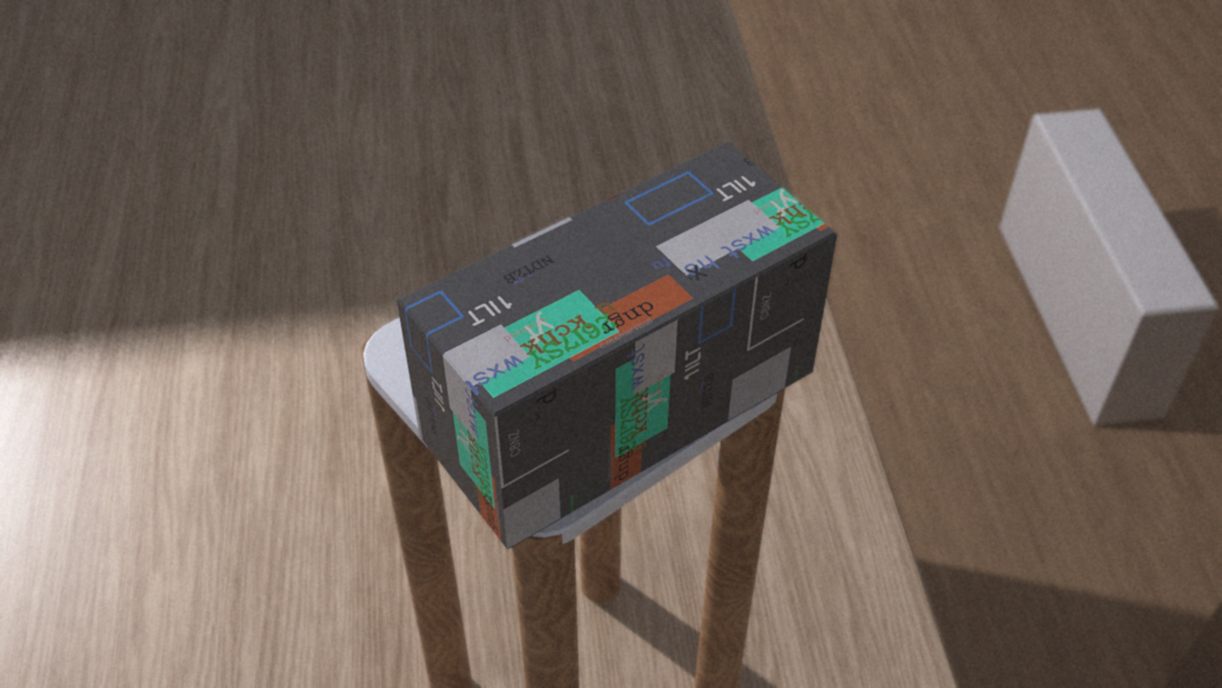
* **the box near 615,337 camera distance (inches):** 15
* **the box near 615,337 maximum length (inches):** 6
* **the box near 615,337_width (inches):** 3
